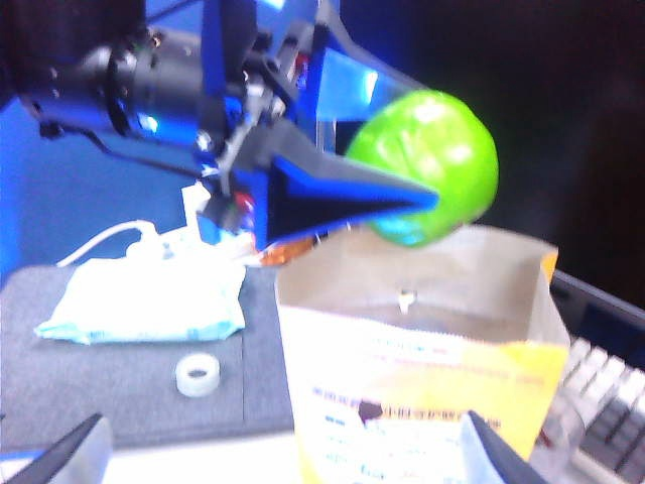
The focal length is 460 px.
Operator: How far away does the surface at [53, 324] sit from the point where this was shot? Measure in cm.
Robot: ~54.7 centimetres
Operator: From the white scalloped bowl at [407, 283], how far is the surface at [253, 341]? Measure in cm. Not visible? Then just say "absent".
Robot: absent
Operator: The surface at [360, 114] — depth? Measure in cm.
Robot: ~26.3 centimetres
